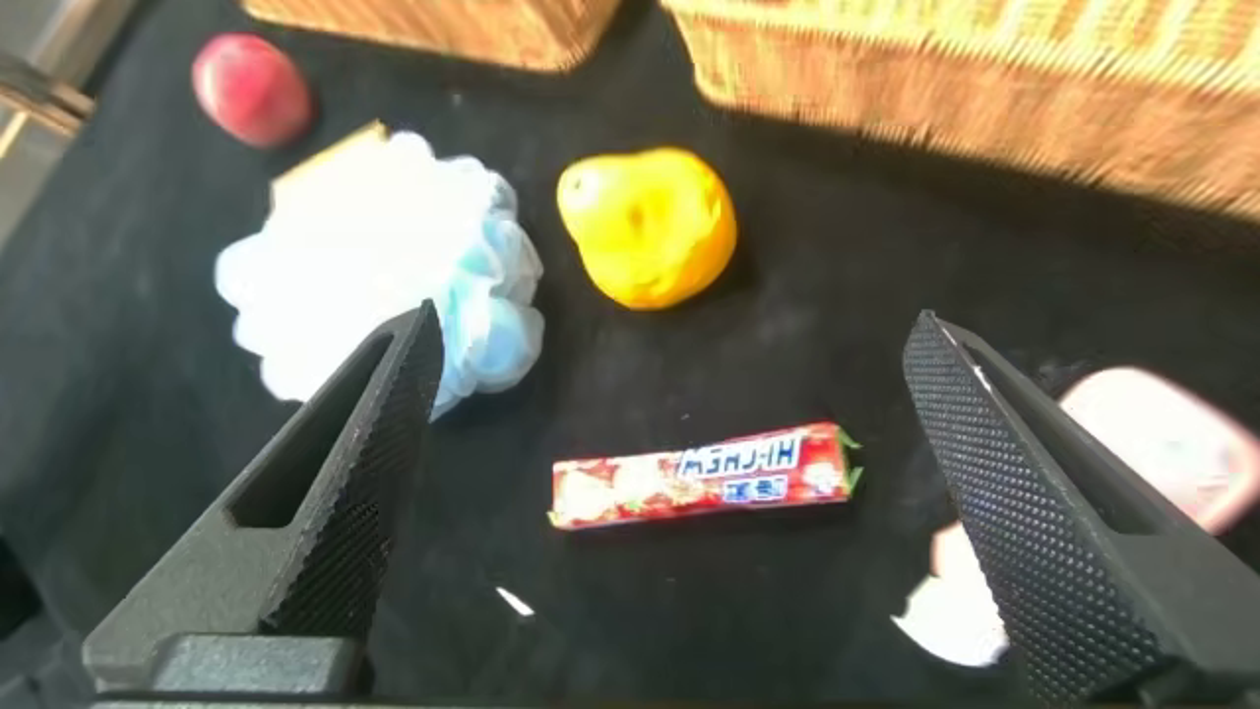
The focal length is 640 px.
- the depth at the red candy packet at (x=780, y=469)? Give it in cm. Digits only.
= 25.1
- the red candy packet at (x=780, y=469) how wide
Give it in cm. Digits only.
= 2.5
